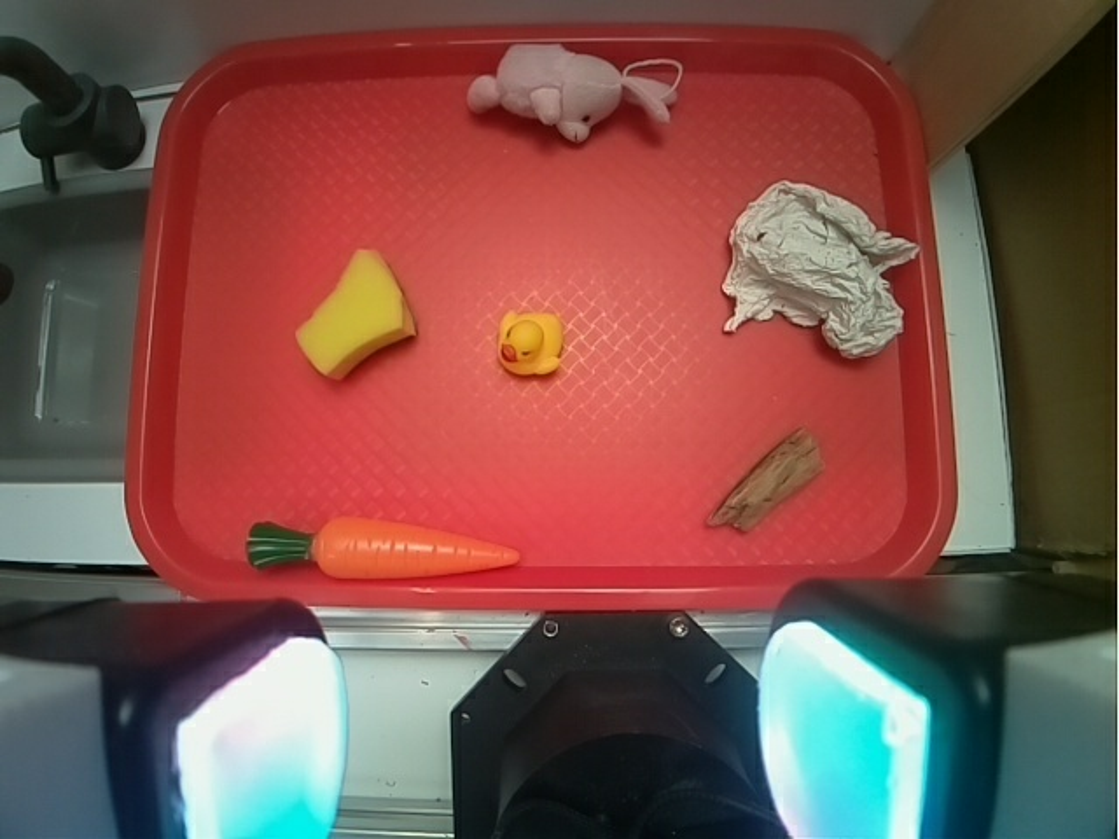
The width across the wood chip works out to 2.2 centimeters.
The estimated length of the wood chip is 6.4 centimeters.
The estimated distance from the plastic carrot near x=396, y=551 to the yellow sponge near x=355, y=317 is 11.5 centimeters.
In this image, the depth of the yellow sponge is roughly 28.0 centimeters.
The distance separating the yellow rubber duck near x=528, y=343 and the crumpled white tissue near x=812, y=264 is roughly 14.0 centimeters.
